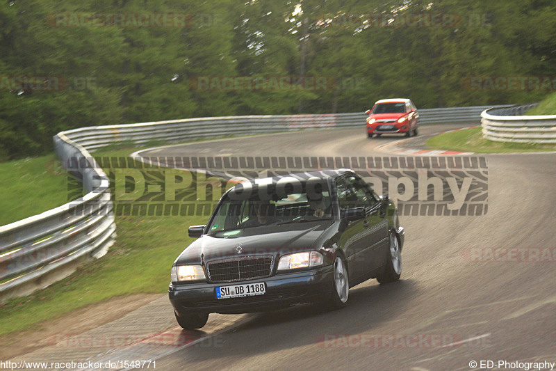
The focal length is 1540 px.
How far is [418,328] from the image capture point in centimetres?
1327

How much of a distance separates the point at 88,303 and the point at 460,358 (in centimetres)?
908

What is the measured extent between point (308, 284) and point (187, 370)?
2.58 meters

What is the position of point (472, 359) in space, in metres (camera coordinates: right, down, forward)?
(1.40, 1.24, 11.02)

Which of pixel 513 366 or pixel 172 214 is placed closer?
pixel 513 366

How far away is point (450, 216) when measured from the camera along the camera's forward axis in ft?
86.5

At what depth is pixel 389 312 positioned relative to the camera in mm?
14953

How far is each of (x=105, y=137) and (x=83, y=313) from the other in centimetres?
4170

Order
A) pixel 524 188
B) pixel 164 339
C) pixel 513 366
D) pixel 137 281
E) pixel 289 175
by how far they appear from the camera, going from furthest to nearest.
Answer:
pixel 524 188 > pixel 137 281 > pixel 289 175 > pixel 164 339 > pixel 513 366

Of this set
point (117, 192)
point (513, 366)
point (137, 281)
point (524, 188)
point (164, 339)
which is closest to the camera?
point (513, 366)

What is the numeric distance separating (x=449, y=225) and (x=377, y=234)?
22.9 feet

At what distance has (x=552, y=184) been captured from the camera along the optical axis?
101 ft

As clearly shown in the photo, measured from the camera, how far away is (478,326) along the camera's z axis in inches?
508

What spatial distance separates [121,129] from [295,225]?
46.4 metres

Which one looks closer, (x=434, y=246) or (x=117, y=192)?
(x=434, y=246)

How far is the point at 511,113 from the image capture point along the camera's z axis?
73187 millimetres

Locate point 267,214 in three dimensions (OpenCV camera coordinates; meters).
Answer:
(-0.11, 0.32, 16.84)

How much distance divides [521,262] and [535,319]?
515 cm

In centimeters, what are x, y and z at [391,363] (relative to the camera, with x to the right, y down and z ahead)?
(84, 131, 1134)

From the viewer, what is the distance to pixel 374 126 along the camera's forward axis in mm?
65500

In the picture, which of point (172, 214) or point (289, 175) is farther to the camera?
point (172, 214)

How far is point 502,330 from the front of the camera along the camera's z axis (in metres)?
12.5

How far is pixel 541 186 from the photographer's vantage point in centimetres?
3067
